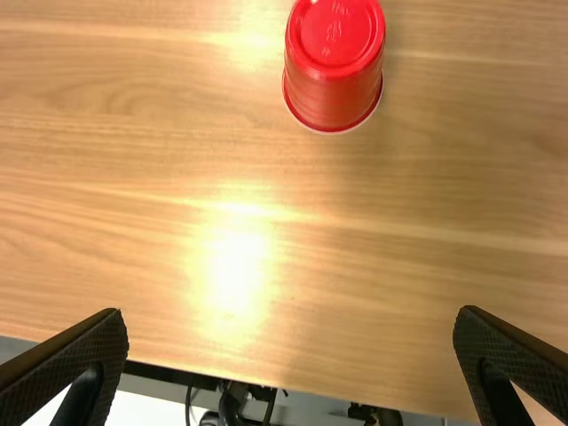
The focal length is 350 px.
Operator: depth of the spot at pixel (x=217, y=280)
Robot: 35.4cm.
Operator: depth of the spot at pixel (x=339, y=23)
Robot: 21.8cm.
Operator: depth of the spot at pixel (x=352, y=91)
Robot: 24.7cm.
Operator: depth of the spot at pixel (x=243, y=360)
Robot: 35.7cm.
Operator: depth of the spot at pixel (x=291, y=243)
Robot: 34.4cm.
